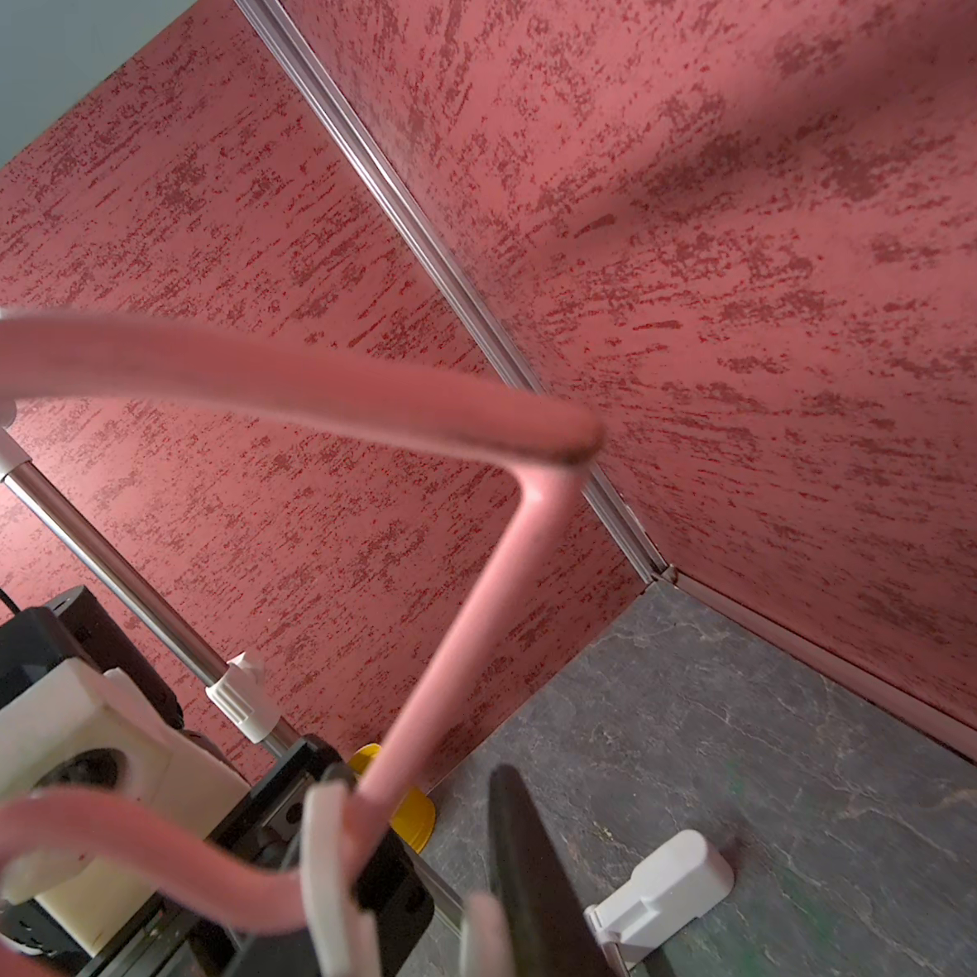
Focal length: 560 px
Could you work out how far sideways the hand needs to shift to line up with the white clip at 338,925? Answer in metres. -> left: 0.011
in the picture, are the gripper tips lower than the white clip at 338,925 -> no
